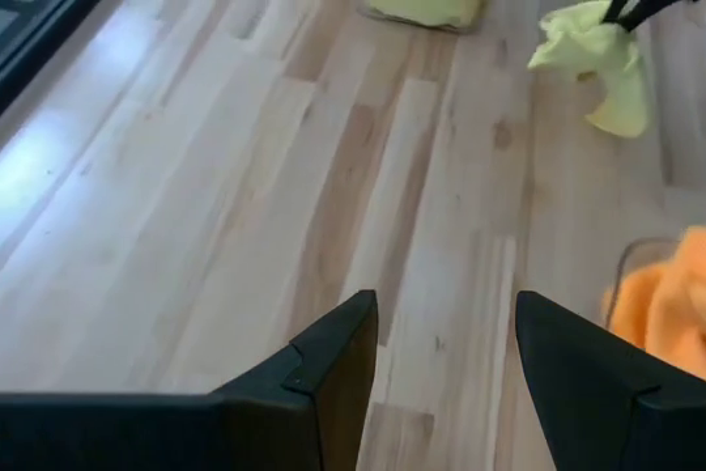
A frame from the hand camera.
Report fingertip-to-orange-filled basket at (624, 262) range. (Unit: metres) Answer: roughly 0.305 m
